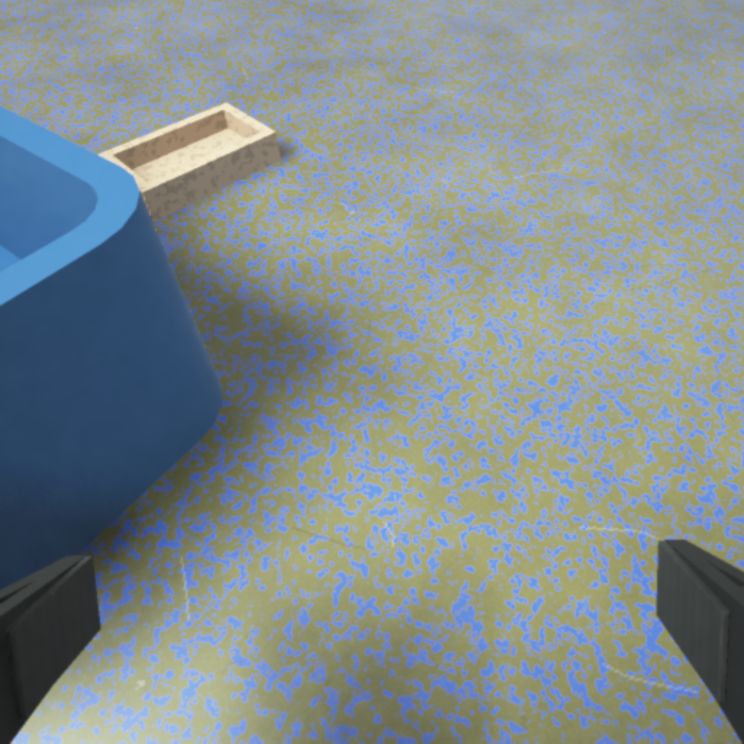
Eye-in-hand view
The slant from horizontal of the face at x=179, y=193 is 90°.
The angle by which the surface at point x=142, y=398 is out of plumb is 0°.
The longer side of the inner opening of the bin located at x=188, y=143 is 60 mm.
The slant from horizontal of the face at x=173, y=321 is 90°.
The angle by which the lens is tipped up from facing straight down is 37°.
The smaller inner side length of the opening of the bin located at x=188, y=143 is 32 mm.
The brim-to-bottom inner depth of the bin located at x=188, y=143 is 10 mm.
